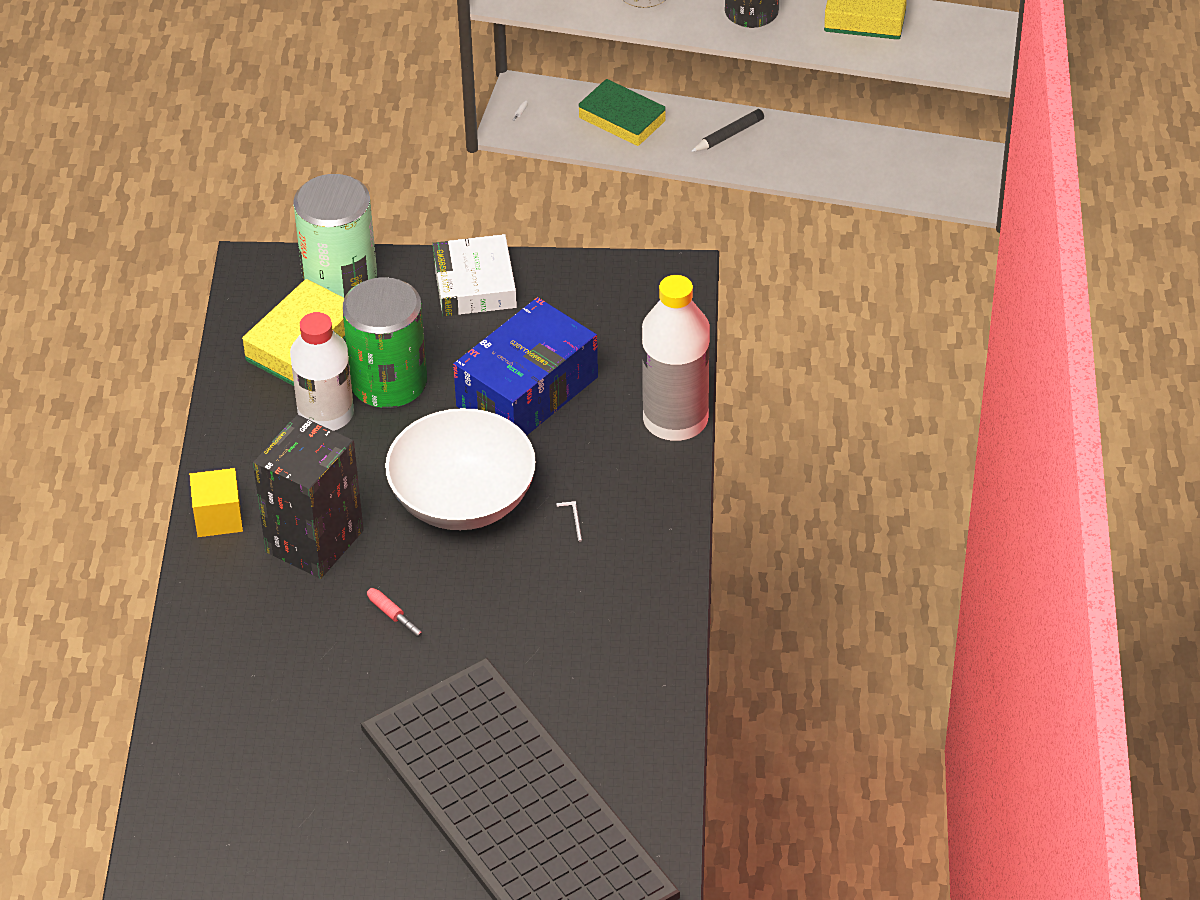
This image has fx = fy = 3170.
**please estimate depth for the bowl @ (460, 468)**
2.97 m

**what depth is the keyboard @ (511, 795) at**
2.70 m

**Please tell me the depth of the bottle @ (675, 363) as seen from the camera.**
2.92 m

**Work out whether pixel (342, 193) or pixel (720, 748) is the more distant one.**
pixel (720, 748)

